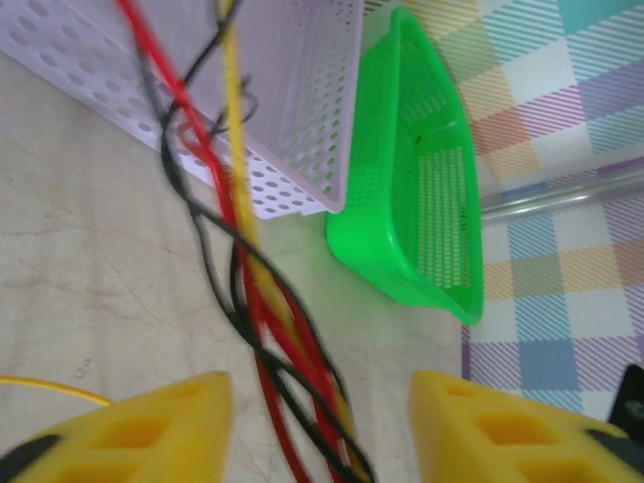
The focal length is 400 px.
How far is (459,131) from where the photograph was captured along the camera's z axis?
0.64m

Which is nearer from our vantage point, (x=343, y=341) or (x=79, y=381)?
(x=79, y=381)

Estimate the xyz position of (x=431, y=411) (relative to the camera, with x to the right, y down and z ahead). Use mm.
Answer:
(23, 34, 78)

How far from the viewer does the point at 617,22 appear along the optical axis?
0.53 m

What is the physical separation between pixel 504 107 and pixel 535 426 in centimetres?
71.2

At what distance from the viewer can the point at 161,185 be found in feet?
0.93

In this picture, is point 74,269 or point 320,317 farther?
point 320,317

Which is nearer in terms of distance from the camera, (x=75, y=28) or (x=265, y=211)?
(x=75, y=28)

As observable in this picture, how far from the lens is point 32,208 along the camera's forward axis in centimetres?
21.5

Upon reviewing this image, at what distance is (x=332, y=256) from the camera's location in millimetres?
434

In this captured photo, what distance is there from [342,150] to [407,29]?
28.9 centimetres

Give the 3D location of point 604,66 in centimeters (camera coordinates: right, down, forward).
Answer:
(42.7, -26.1, 58.0)

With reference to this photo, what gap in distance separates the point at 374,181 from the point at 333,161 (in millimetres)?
61

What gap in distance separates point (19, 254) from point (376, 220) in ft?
0.85

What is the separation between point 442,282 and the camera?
54.2 cm

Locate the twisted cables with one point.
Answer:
(265, 321)

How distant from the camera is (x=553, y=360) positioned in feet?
2.23

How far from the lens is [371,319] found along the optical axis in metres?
0.47
